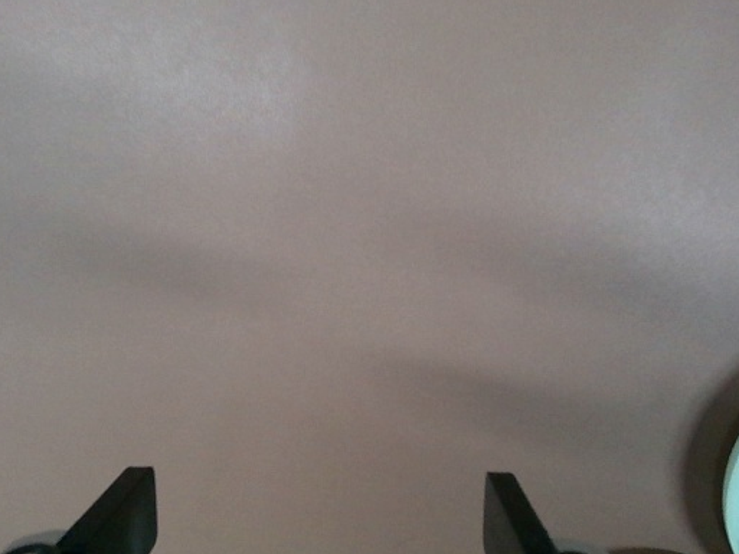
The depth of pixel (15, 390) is 0.36 m.
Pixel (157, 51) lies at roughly 0.32 m from the camera.
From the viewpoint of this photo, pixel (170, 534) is 0.38 m away.
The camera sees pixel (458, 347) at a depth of 0.35 m.
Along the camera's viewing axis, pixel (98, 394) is 0.36 m out.
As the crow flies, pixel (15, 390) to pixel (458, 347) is 0.30 m.
